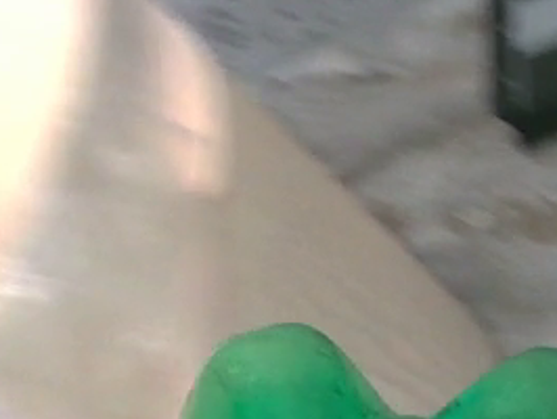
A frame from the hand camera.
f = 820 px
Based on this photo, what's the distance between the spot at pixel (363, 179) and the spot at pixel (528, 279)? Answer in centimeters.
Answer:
15.8 cm.
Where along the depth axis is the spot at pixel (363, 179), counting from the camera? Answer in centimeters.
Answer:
56.7 cm.
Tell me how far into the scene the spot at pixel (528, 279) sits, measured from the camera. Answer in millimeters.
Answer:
444 mm.
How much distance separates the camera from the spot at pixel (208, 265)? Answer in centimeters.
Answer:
22.8 cm.
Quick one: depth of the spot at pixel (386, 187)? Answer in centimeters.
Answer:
54.9 cm.
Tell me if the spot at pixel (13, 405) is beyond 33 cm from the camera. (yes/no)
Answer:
No.
